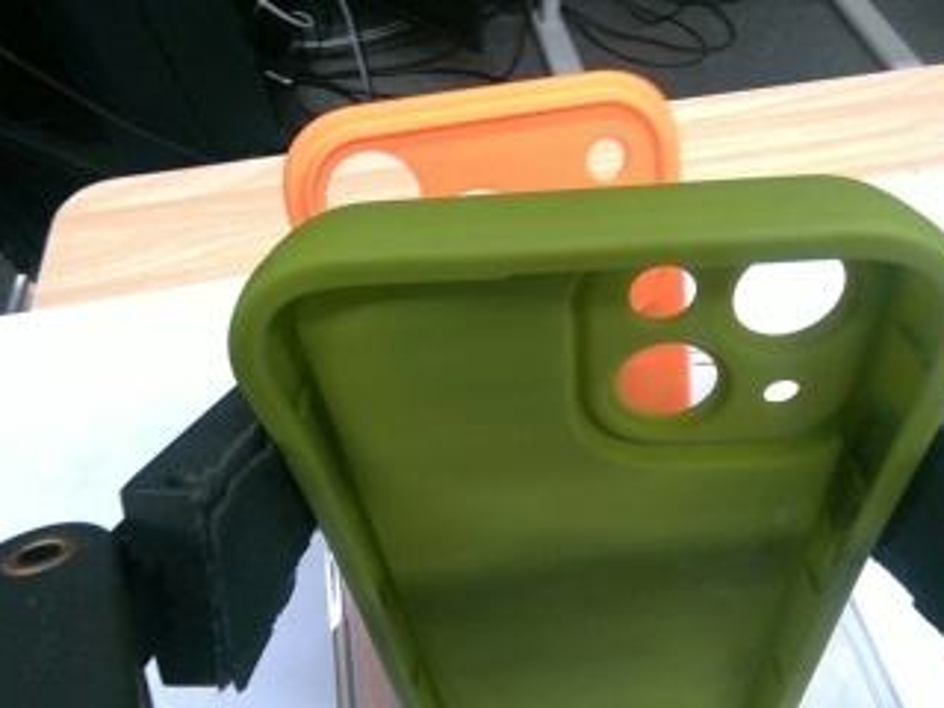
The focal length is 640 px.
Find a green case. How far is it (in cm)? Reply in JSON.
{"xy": [600, 553], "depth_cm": 9.2}
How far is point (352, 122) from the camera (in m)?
0.123
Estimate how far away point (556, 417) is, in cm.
7.8
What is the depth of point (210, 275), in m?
0.291
